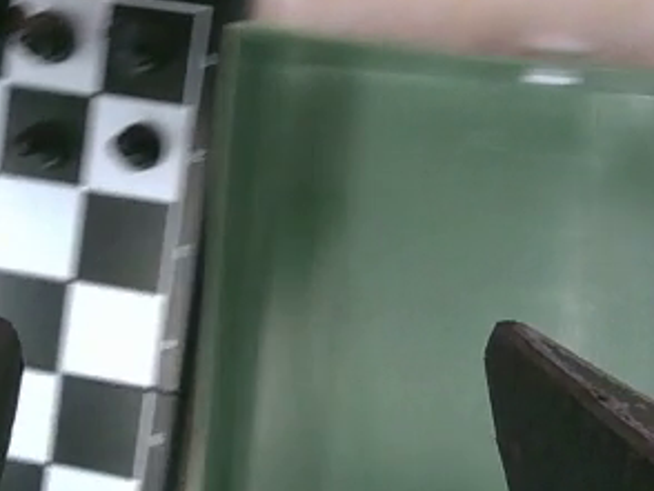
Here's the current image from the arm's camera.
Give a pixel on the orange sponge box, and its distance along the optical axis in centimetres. No orange sponge box in view, so I can't say.
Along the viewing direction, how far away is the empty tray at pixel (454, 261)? 29.8 centimeters or so.
